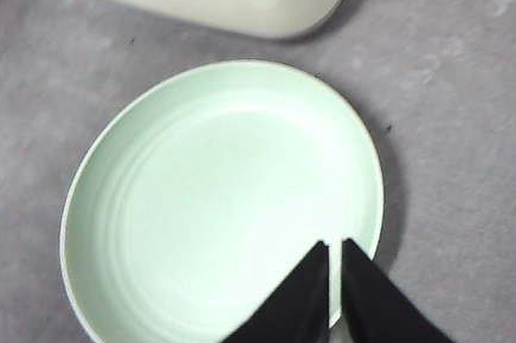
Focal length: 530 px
the plate at 217,212 distance along gripper axis ... 195mm
the plate at 217,212 lateral displacement ... left: 74mm
